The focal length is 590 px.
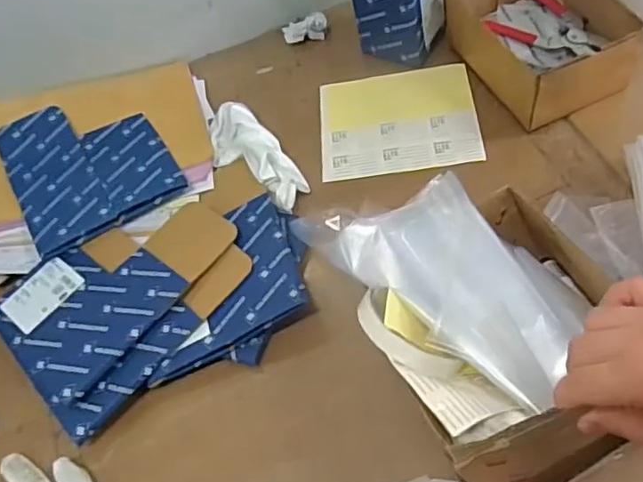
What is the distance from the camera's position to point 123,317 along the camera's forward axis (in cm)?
60.1

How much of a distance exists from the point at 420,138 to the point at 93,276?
1.291 ft

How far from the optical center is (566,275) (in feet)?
1.491

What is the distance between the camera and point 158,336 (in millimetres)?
589

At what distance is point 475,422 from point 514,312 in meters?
0.078

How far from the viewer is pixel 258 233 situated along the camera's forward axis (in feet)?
2.062

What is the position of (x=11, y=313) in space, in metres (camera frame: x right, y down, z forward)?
(-0.318, 0.075, 0.642)

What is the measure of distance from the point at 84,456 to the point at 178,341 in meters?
0.129

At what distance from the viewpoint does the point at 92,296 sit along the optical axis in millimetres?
627

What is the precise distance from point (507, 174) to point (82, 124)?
0.529 meters

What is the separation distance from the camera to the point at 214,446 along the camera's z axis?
56.3cm

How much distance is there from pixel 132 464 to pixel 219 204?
27.5 centimetres

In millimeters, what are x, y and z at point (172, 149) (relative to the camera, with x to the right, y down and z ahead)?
(-179, -111, 738)

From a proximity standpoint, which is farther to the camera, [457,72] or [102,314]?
[457,72]

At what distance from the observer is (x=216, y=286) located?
1.973ft

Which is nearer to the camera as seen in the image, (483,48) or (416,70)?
(483,48)

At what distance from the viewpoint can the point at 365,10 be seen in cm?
72.7

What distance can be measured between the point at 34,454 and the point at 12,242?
239 millimetres

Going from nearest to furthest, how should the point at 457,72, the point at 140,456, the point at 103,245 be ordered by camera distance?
the point at 140,456, the point at 103,245, the point at 457,72

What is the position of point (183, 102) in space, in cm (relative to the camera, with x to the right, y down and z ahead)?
(-18.0, -18.2, 79.6)

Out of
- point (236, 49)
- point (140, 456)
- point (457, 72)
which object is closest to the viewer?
point (140, 456)

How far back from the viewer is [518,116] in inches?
26.48

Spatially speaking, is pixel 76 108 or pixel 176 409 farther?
pixel 76 108
